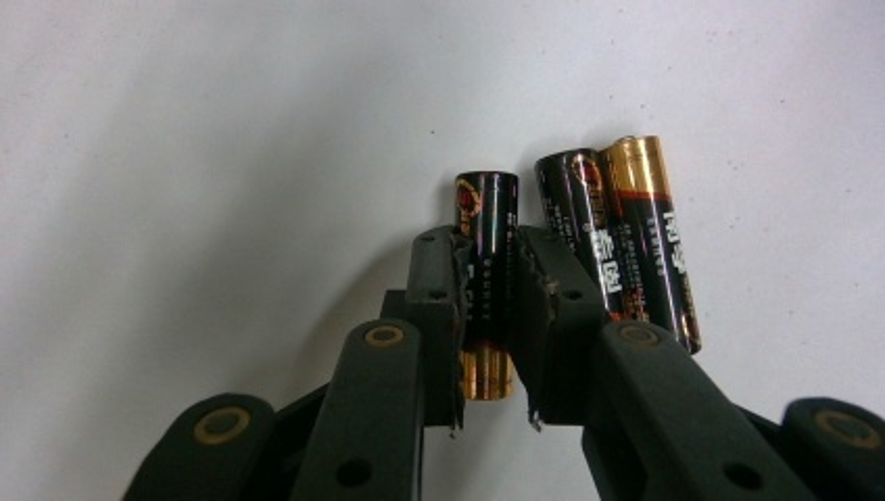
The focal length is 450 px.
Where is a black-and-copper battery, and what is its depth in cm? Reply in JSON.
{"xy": [487, 191], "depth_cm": 8.9}
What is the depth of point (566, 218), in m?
0.097
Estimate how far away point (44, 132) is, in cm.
10.6
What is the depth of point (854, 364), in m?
0.112
